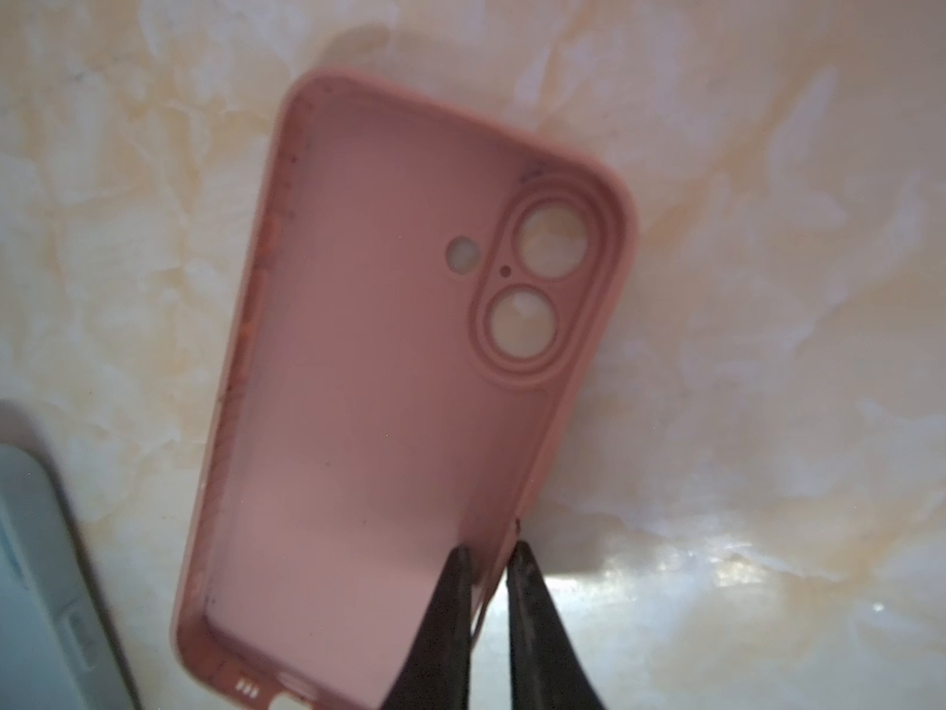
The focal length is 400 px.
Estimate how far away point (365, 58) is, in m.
0.085
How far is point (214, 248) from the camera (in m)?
0.098
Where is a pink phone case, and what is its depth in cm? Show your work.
Location: (388, 432)
Opposite edges: (226, 365), (547, 471)
Span in pixels = sqrt((547 - 226)**2 + (471 - 365)**2) = 338 px
Actual span ~ 8.2 cm
Depth = focal length * actual span / span in pixels = 400 * 8.2 / 338 = 9.7 cm
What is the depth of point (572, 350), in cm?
8.7
